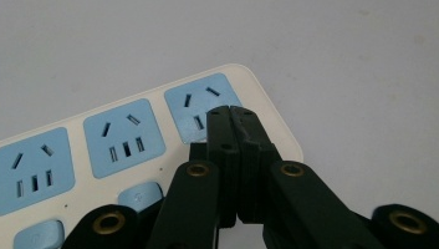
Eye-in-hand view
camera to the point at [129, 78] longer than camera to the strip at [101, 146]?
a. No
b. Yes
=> b
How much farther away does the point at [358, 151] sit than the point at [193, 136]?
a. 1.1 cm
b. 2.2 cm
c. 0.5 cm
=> b
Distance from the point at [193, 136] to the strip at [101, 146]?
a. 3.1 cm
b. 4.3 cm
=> b
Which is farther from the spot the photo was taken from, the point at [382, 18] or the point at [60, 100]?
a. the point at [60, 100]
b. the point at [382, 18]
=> b
